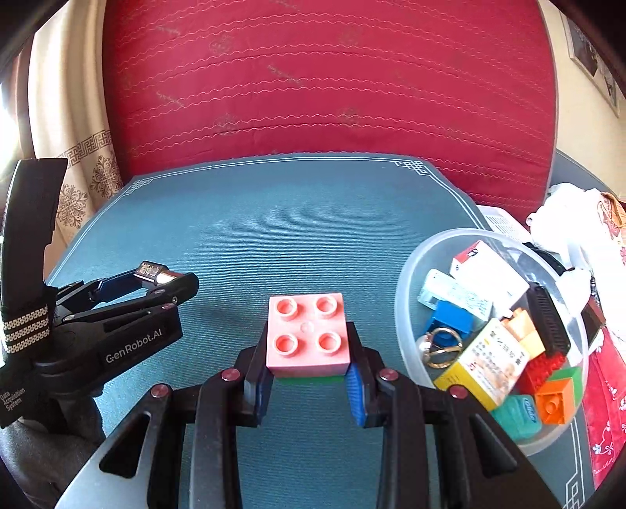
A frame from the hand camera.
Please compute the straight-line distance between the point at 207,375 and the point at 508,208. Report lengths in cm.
103.5

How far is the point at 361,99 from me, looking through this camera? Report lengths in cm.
48.8

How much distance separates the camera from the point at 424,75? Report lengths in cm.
43.4

